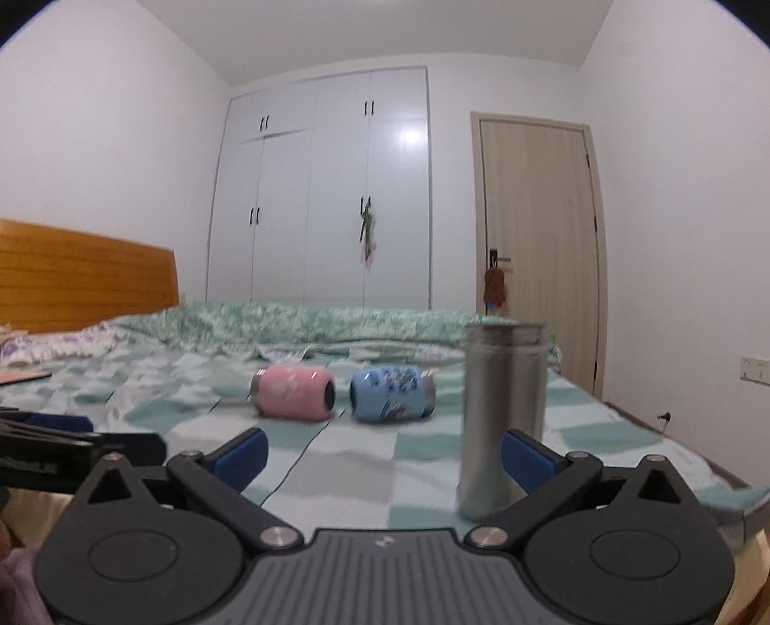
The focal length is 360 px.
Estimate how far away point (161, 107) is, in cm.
166.6
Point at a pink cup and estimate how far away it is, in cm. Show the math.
Pixel: (284, 391)
Edge pixels: (290, 418), (296, 366)
Apparent span = sqrt((296 - 290)**2 + (418 - 366)**2) = 52 px
Physical span ~ 7.7 cm
Depth = focal length * physical span / apparent span = 360 * 7.7 / 52 = 53.3 cm
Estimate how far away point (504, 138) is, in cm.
213.1
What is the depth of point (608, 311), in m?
2.130
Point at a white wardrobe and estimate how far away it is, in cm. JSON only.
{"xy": [308, 150], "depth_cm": 233.4}
